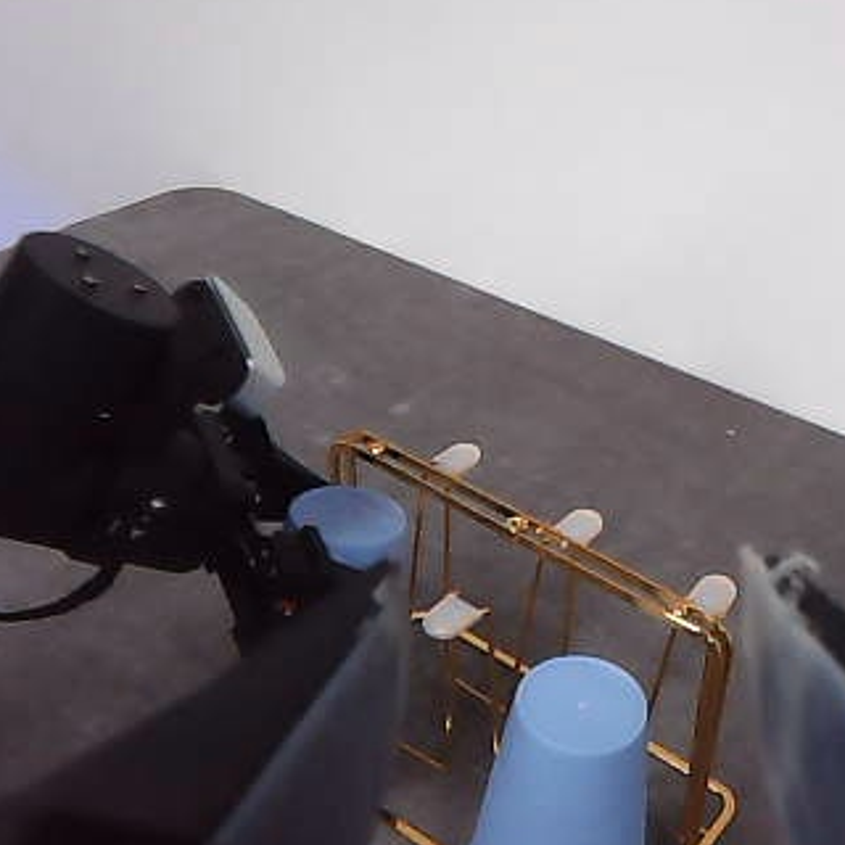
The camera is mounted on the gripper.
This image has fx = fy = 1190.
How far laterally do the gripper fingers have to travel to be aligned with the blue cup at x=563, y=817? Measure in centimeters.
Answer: 1.4 to the left
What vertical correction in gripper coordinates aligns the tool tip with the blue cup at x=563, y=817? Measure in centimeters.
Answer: 27.6 down
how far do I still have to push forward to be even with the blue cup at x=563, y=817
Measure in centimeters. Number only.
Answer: 26.7
